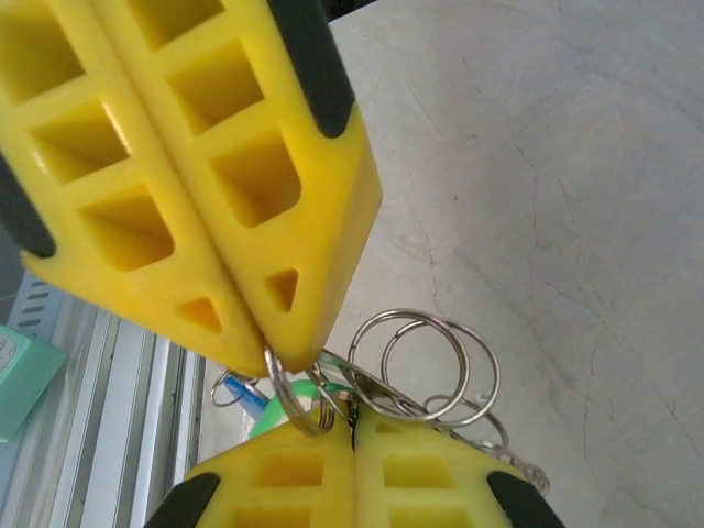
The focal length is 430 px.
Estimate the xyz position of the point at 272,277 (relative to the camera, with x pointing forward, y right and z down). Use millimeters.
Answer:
(60, -10, 2)

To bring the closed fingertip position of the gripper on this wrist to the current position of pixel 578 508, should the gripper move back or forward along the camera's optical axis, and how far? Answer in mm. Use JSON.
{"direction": "forward", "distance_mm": 110}

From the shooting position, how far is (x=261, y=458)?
7.0 cm

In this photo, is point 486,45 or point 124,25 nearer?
point 124,25

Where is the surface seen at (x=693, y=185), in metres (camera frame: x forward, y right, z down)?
(0.276, 0.223, -0.052)

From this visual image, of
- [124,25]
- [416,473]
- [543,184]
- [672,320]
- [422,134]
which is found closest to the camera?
[124,25]

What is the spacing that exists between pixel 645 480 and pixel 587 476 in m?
0.025

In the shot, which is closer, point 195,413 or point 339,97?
point 339,97

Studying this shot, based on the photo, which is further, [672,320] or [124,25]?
[672,320]

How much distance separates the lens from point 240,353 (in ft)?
0.204

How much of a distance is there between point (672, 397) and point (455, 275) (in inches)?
5.02

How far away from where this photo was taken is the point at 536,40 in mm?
367

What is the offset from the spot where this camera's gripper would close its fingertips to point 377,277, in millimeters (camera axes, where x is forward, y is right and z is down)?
(188, 19, -27)

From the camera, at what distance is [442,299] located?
26.6 centimetres

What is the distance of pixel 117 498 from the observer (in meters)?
0.240

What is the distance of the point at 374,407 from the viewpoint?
8.6 centimetres

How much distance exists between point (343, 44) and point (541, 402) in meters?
0.350

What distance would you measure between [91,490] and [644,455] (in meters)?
0.295

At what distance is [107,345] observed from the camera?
0.289 meters

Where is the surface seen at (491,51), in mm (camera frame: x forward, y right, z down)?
(369, 124, -184)

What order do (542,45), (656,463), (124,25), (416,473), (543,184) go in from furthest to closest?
(542,45), (543,184), (656,463), (416,473), (124,25)

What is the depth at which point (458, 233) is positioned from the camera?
287 millimetres

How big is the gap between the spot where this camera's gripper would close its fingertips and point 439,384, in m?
0.160

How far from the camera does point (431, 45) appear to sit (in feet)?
1.263

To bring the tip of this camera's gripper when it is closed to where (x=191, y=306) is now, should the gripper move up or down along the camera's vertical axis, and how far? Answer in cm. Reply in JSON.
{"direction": "up", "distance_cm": 2.9}

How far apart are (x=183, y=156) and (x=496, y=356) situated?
0.736ft

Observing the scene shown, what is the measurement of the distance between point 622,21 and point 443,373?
0.341 metres
